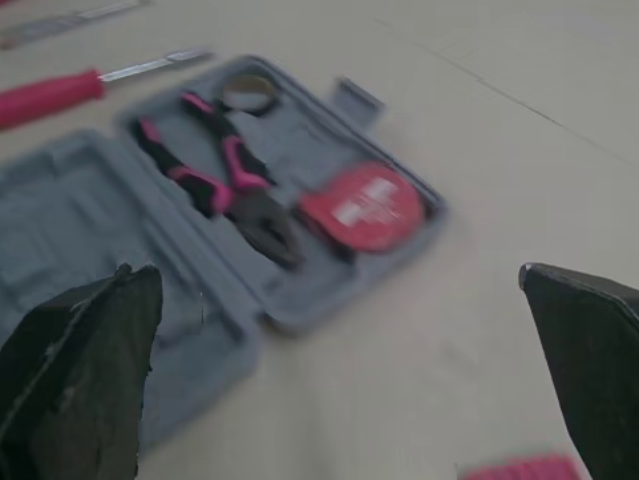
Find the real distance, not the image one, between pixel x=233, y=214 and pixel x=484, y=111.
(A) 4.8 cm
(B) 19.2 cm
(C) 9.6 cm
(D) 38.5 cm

B

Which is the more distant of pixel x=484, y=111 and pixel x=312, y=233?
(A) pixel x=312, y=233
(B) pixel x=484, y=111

B

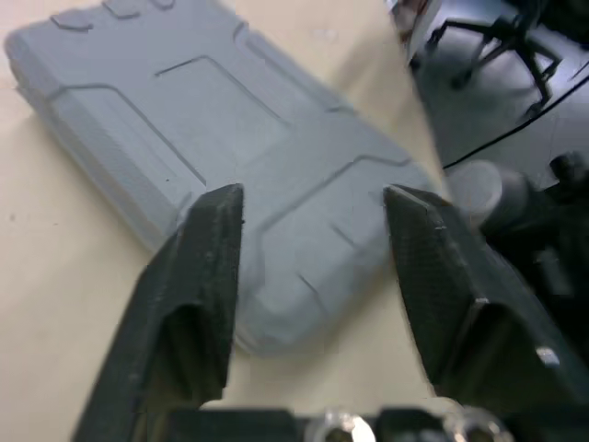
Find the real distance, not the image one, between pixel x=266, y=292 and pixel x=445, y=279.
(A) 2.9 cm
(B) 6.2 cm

B

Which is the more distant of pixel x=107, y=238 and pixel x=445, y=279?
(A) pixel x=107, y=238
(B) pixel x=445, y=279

A

